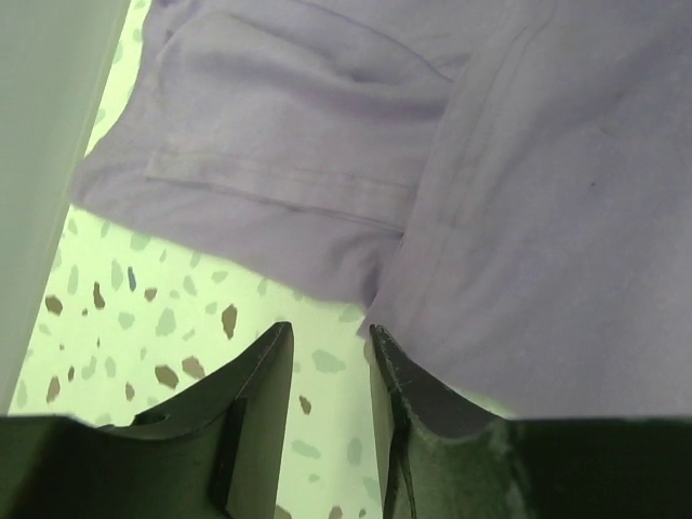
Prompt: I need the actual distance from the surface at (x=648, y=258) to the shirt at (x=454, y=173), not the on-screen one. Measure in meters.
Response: 0.09

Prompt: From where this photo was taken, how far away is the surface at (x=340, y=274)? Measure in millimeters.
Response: 225

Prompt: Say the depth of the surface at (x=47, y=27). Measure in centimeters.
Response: 28

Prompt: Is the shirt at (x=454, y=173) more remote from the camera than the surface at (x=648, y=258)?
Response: yes

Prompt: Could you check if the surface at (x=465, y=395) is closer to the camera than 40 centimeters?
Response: yes

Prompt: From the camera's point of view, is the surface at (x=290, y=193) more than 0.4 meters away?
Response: no

